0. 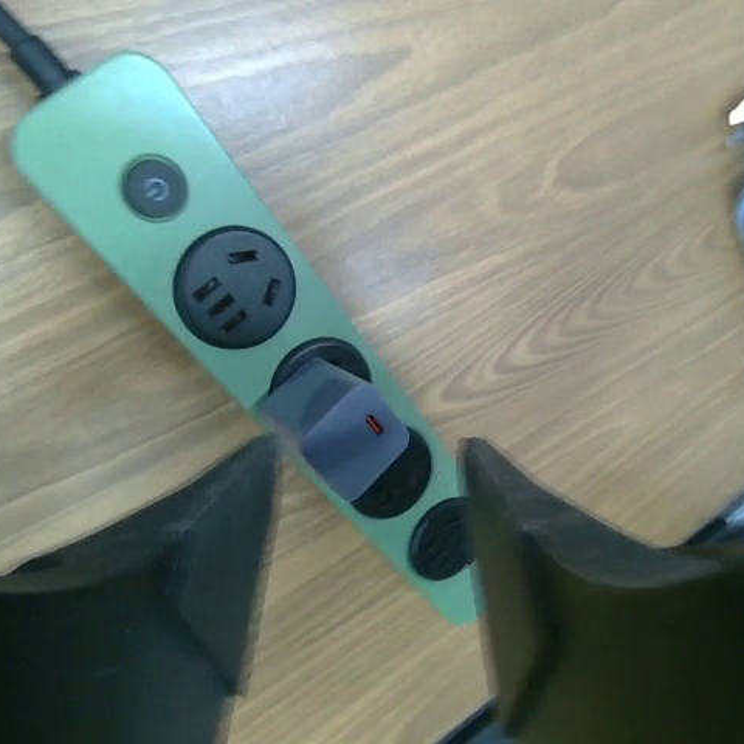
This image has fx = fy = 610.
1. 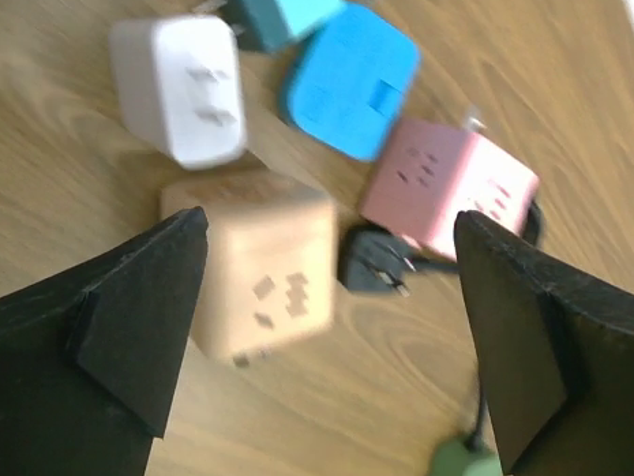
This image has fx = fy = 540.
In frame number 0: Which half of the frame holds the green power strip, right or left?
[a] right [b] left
[b] left
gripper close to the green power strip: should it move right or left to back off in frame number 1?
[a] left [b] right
[a] left
